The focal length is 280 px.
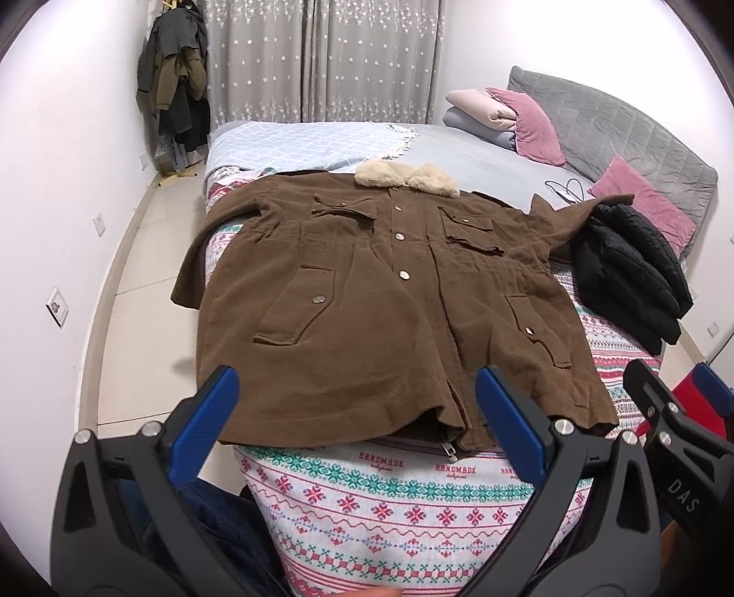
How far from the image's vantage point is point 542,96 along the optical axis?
4.286 feet

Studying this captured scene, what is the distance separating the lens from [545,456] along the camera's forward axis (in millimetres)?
59

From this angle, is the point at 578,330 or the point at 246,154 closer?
the point at 578,330

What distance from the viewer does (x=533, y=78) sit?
4.287ft

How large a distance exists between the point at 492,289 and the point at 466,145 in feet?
3.73

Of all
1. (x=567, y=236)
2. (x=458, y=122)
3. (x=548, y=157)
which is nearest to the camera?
(x=567, y=236)

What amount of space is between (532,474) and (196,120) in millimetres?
2198

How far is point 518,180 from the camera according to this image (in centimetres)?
94.4

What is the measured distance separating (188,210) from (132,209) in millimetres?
355

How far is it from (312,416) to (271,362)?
3.14 inches

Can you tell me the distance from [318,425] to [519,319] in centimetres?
32.7

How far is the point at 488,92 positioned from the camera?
4.460 ft

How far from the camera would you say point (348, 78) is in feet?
6.06

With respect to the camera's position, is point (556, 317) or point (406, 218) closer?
point (556, 317)

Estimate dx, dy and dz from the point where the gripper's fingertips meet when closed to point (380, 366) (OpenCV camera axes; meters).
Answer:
(0.027, 0.052, 0.174)

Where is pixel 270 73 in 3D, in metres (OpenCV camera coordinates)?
(-0.642, -1.606, 1.577)

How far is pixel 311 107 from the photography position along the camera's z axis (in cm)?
190.9

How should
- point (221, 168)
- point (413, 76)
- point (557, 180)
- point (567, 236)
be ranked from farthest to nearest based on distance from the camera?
point (413, 76) → point (557, 180) → point (221, 168) → point (567, 236)

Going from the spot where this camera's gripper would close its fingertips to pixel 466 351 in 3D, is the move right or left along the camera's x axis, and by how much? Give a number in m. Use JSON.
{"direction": "right", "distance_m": 0.139}

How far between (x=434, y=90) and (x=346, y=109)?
3.116ft

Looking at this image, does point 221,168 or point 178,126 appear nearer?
point 221,168

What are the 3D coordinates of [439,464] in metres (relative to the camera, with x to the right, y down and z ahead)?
(0.091, 0.192, 0.255)

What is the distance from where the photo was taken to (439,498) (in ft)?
0.74

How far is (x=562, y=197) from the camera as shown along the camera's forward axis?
88.6cm

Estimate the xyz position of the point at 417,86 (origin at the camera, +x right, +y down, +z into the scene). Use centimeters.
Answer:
(57.0, -189.3, 209.6)

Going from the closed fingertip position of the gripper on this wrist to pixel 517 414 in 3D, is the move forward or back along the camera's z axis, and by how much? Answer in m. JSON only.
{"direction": "back", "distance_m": 0.050}

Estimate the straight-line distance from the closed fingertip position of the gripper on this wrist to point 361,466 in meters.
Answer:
0.20
